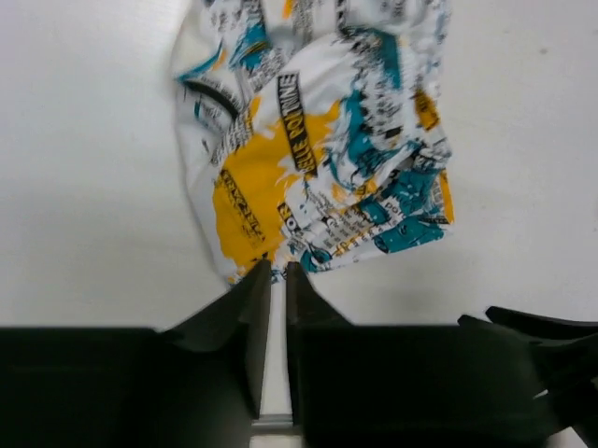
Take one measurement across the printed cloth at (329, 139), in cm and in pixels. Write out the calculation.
Real size ≈ 25.4 cm
Edges: (179, 141), (446, 138)
Size in the image = √((446 - 179)² + (141 - 138)²) = 267 px
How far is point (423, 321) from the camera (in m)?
0.466
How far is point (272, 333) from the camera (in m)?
0.409
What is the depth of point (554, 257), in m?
0.498
